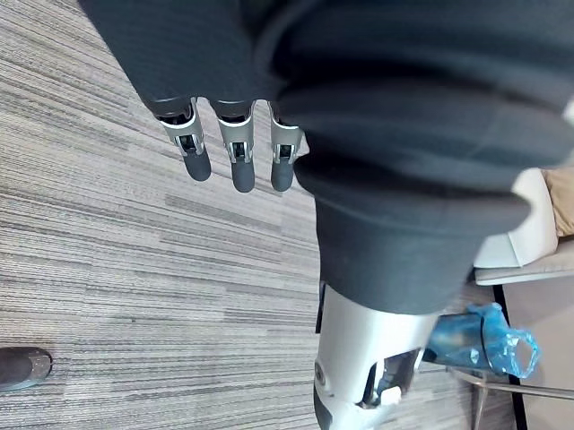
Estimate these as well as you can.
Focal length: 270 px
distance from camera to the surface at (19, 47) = 489 millimetres
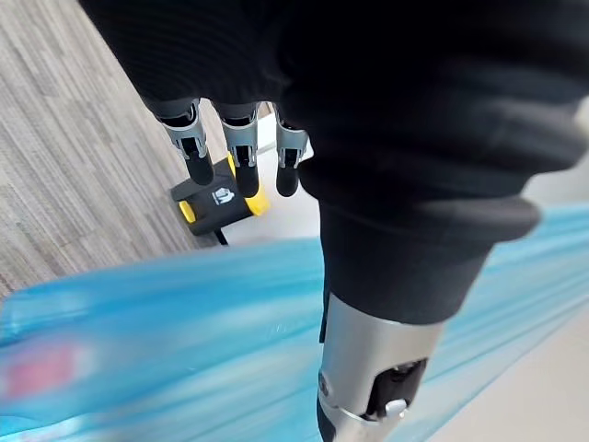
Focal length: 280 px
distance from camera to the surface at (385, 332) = 67 millimetres
